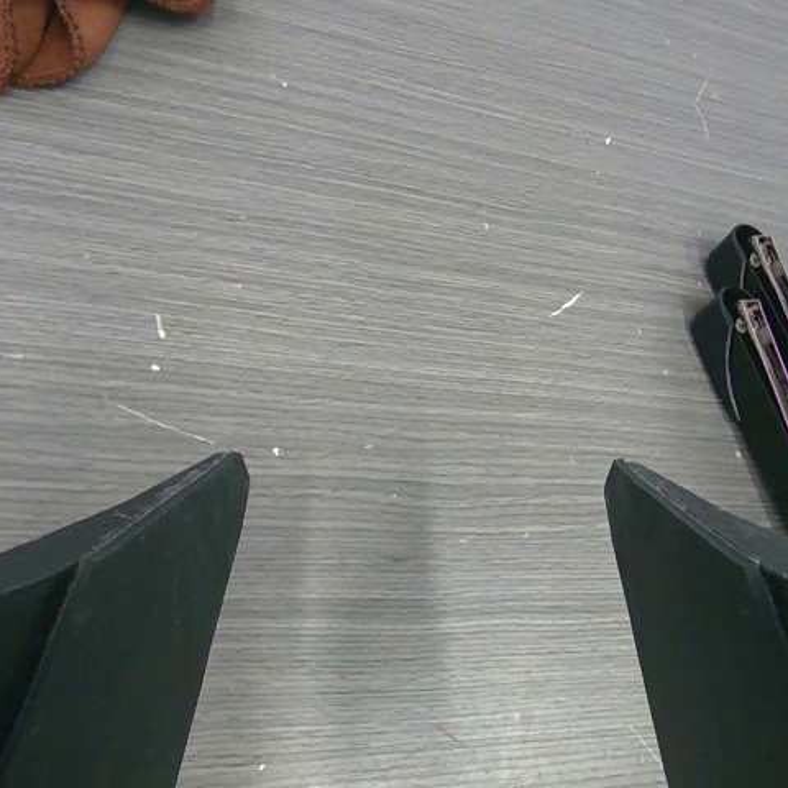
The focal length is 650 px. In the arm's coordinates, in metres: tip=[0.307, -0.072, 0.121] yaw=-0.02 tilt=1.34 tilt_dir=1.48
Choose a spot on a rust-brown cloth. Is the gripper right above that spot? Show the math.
Rust-brown cloth: at (23, 41)
Spot straight below the gripper: (338, 556)
Gap right in the picture ≈ -0.149 m
Gap up in the picture ≈ 0.191 m
Picture right, in the arm's axes = (cos(yaw), sin(yaw)) = (cos(-0.02), sin(-0.02)) = (1.000, -0.020)
Picture up, in the arm's axes = (-sin(yaw), cos(yaw)) = (0.020, 1.000)
Move = gap right × picture right + gap up × picture up = -0.149 × (1.000, -0.020) + 0.191 × (0.020, 1.000) = (-0.145, 0.194) m
Goal = tip + move = (0.307, -0.072) + (-0.145, 0.194) = (0.162, 0.122) m
Length of the move = √((-0.145)² + 0.194²) = 0.242 m
Lined up (within 0.02 m)? 0.242 ≥ 0.02, so no
